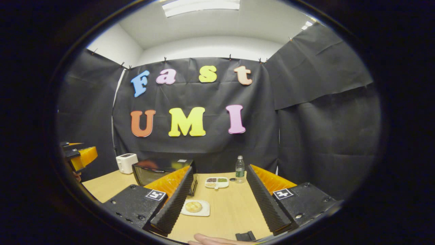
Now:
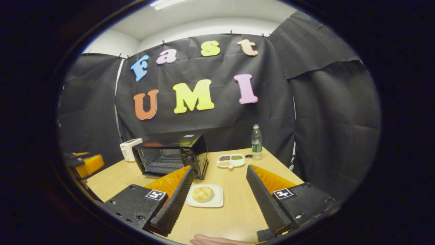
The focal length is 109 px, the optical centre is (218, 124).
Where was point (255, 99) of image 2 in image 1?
[243, 130]
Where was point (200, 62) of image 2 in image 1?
[197, 88]
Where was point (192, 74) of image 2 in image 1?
[188, 99]
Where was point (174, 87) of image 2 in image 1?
[170, 111]
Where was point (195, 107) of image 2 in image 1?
[188, 133]
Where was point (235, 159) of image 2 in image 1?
[220, 181]
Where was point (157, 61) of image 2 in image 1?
[157, 80]
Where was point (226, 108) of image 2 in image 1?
[216, 136]
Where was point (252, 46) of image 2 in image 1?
[247, 74]
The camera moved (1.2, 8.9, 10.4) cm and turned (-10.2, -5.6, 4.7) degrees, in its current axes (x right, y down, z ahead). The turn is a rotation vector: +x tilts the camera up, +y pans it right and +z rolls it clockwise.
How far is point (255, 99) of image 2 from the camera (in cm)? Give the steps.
Match in image 1: (243, 130)
Lens distortion: too large to triangulate
Estimated depth ~ 86.7 cm
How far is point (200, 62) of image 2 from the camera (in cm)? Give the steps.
Match in image 1: (197, 88)
Lens distortion: too large to triangulate
Estimated depth ~ 86.3 cm
